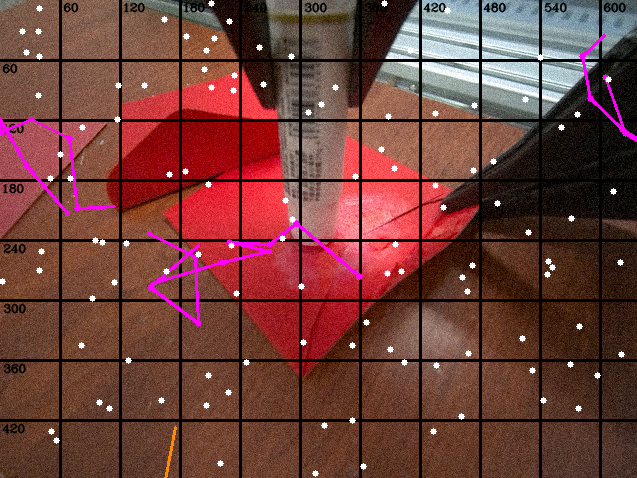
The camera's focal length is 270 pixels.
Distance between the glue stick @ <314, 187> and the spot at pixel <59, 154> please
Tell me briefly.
About 0.208 m.
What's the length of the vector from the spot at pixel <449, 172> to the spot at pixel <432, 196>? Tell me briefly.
They're about 0.025 m apart.
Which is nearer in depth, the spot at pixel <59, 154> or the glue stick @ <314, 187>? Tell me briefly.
Closer: the glue stick @ <314, 187>
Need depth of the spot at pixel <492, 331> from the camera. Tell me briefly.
It's about 0.101 m away.
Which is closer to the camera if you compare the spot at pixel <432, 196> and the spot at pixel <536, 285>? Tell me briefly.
Closer: the spot at pixel <536, 285>
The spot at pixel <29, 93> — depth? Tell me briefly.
Approximately 0.243 m.
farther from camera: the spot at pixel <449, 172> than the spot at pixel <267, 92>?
Yes
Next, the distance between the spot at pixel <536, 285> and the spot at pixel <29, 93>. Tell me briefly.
Best guess: 0.408 m.
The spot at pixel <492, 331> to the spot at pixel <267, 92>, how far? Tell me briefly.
I get 0.109 m.
